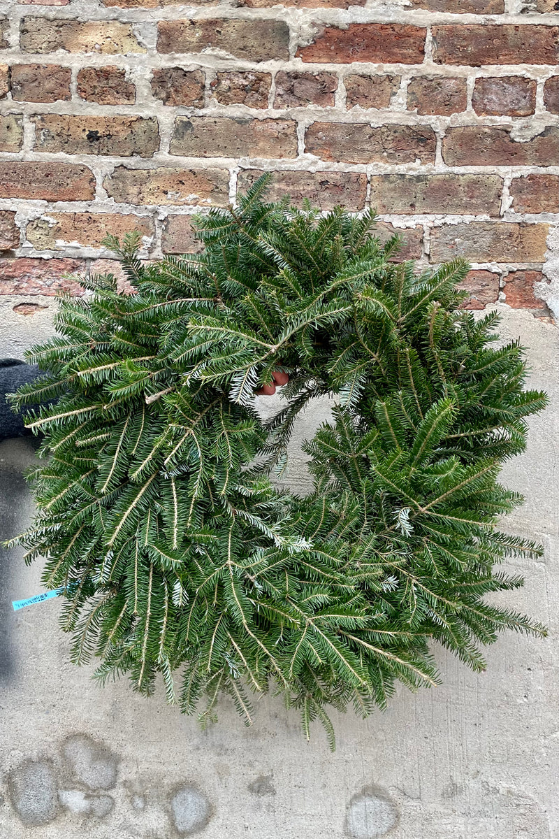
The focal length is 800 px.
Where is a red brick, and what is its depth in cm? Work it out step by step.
Pixel: (436, 193)
Endpoints: (370, 193), (499, 194)
Apparent size = √((499 − 370)² + (194 − 193)²) = 129 px
Physical size ≈ 19.2 cm
Distance from the camera = focal length × physical size / apparent size = 800 × 19.2 / 129 = 119.1 cm
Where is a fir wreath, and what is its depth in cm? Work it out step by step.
Pixel: (209, 459)
Endpoints: (113, 240), (436, 681)
Apparent size = √((436 − 113)² + (681 − 240)²) = 547 px
Physical size ≈ 62.1 cm
Distance from the camera = focal length × physical size / apparent size = 800 × 62.1 / 547 = 90.8 cm
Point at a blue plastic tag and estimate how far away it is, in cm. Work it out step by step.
Pixel: (36, 599)
Endpoints: (12, 605), (63, 590)
Apparent size = √((63 − 12)² + (605 − 590)²) = 53 px
Physical size ≈ 7.6 cm
Distance from the camera = focal length × physical size / apparent size = 800 × 7.6 / 53 = 114.7 cm
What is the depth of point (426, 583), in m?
0.91
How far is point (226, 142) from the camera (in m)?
1.19
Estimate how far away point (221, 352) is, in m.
0.88
